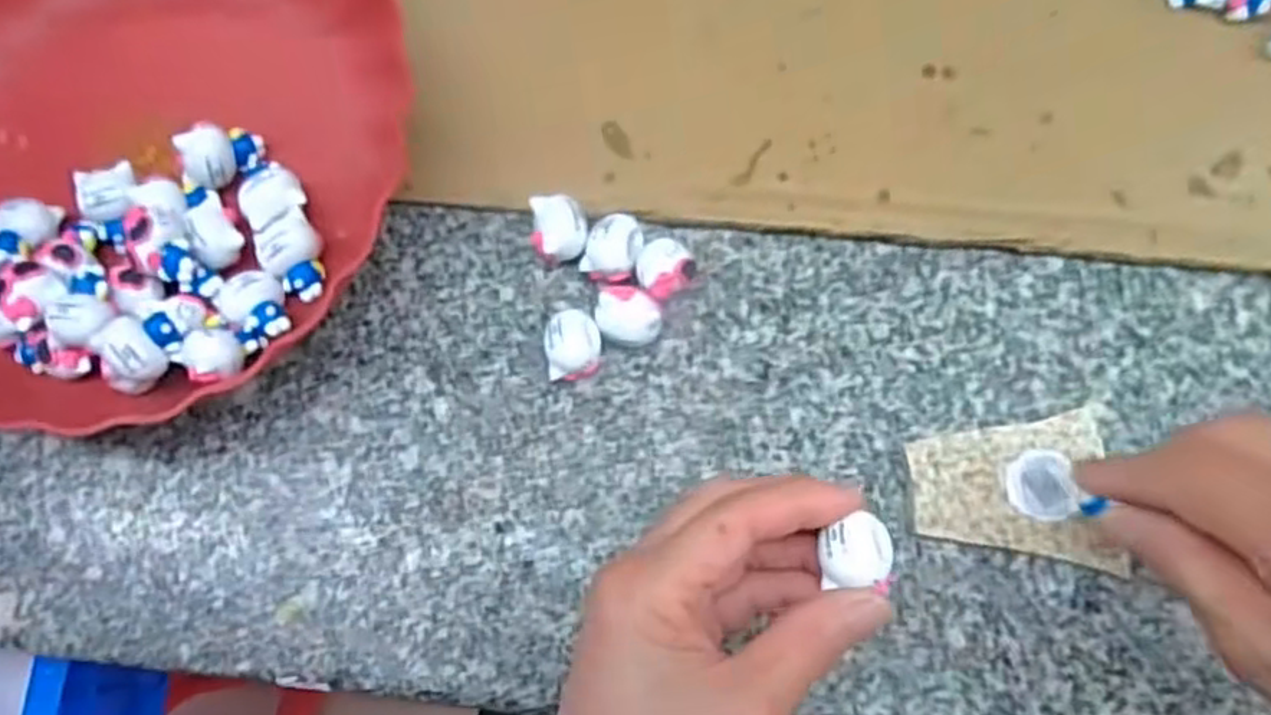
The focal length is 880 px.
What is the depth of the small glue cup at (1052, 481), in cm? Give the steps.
Edges: (1006, 496), (1091, 496)
Physical size ≈ 3.1 cm
Size in the image = 1091 - 1006 = 85 px
Distance = focal length * physical size / size in the image = 880 * 3.1 / 85 = 32.1 cm
